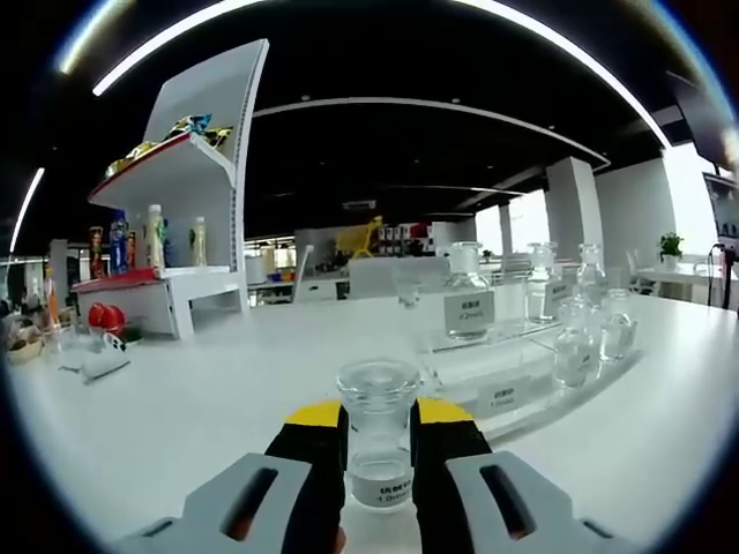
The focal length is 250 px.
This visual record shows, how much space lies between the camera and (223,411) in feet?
0.642

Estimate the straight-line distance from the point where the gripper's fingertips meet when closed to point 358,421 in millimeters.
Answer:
35

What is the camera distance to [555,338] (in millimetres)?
180

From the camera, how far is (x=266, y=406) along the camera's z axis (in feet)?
0.711

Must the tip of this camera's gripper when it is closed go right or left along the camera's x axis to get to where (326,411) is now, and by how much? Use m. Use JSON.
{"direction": "left", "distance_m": 0.018}

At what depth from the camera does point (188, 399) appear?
20.1 centimetres

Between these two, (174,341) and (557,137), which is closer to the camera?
(174,341)

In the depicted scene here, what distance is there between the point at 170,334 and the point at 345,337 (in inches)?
17.06

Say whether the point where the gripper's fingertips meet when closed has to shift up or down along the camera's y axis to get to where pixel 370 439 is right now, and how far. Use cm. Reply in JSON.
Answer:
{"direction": "down", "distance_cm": 2.1}

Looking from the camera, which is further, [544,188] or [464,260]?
[544,188]

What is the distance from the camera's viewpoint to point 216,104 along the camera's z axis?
669mm

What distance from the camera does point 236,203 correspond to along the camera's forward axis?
2.388ft

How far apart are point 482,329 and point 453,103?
3001 millimetres

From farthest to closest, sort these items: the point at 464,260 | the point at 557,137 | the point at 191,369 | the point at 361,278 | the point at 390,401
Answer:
1. the point at 557,137
2. the point at 361,278
3. the point at 191,369
4. the point at 464,260
5. the point at 390,401

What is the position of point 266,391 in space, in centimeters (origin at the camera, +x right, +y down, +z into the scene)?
(-13.3, 13.2, 25.0)

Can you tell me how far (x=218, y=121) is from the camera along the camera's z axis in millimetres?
679

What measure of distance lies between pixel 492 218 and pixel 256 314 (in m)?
5.297

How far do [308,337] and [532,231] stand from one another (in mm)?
5179

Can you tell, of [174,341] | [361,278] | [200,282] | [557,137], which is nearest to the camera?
[174,341]

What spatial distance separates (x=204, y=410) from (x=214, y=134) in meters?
0.880

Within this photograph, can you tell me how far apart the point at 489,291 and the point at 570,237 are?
4358 mm

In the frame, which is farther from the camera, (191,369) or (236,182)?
(236,182)

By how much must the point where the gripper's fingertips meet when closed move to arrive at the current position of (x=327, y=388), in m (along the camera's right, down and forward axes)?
(-0.056, 0.076, 0.142)

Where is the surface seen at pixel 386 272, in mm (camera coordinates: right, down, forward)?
(39, -36, 1040)

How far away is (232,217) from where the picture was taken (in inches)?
28.52

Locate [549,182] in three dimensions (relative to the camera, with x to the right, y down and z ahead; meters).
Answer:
(3.188, -1.825, 3.437)

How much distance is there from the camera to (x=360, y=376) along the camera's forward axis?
0.357ft
